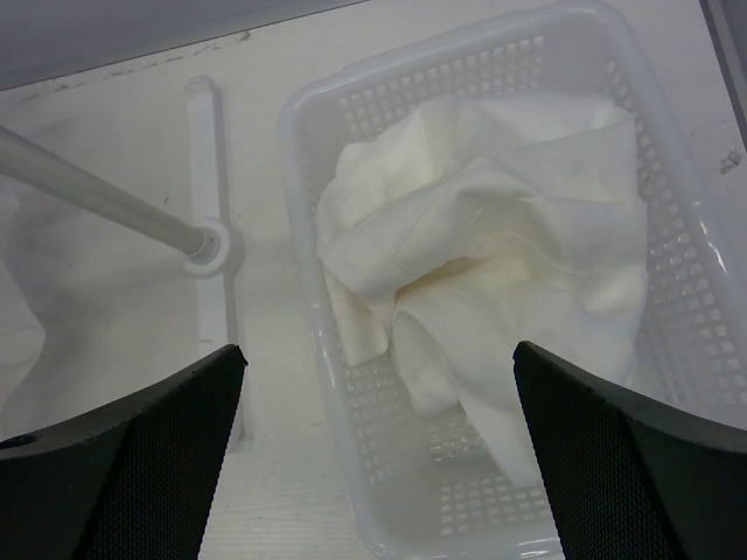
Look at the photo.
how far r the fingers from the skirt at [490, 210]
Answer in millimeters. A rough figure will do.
Around 156 millimeters.
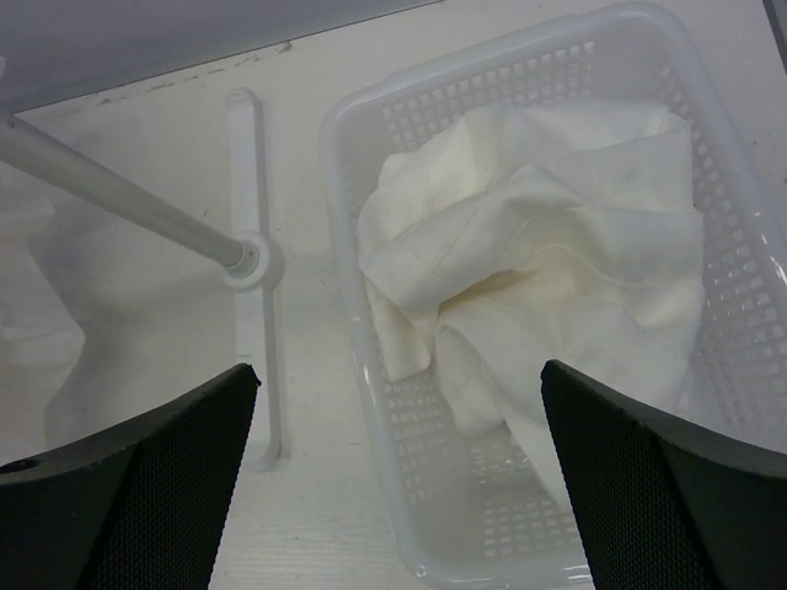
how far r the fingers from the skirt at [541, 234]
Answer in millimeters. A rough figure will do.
Around 176 millimeters.
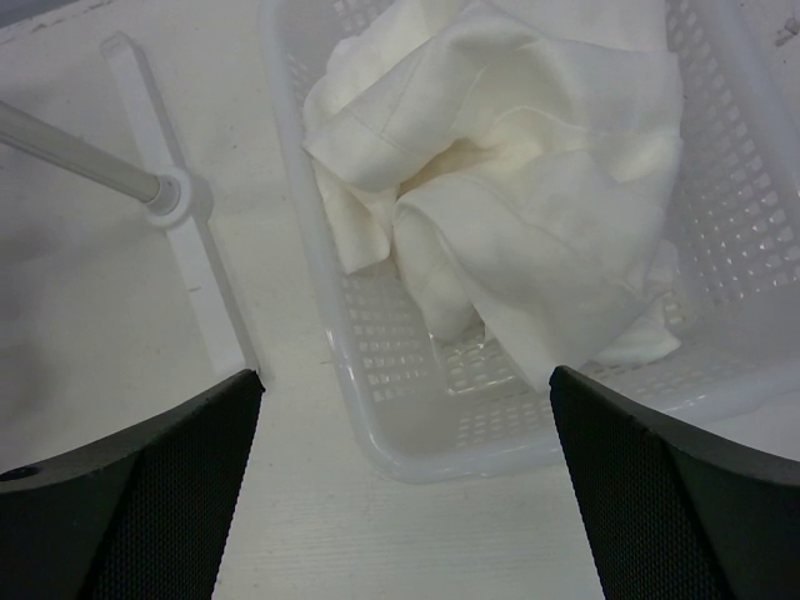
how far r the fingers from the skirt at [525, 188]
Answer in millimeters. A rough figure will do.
Around 142 millimeters.
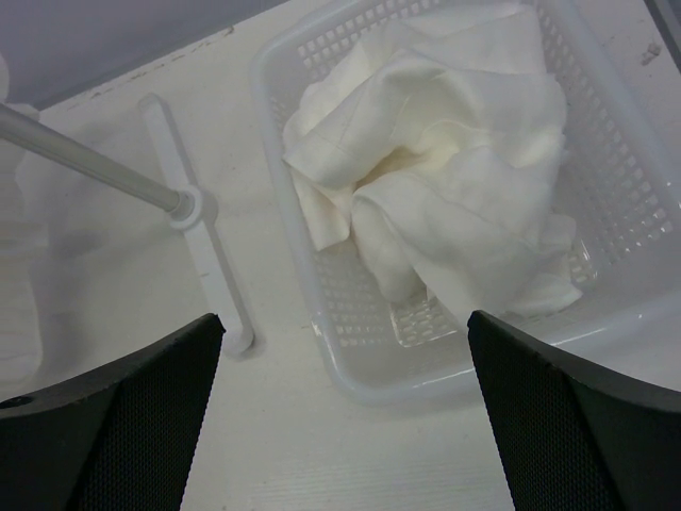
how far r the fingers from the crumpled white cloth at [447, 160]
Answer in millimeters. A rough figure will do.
Around 193 millimeters.
